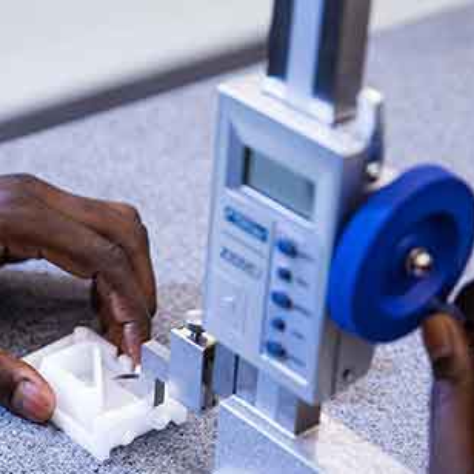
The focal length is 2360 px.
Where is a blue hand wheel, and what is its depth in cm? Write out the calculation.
Pixel: (402, 253)
Edges: (348, 331), (456, 176)
Size in the image = √((456 - 348)² + (331 - 176)²) = 189 px
Actual size ≈ 8.0 cm
Distance = focal length × actual size / size in the image = 2360 × 8.0 / 189 = 99.9 cm
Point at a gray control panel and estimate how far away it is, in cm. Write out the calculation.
Pixel: (282, 240)
Edges: (257, 77), (297, 394)
Size in the image = √((297 - 257)² + (394 - 77)²) = 320 px
Actual size ≈ 13.7 cm
Distance = focal length × actual size / size in the image = 2360 × 13.7 / 320 = 101.0 cm
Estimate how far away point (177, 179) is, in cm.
141.9
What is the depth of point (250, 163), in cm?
101.6
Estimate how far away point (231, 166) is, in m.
1.019
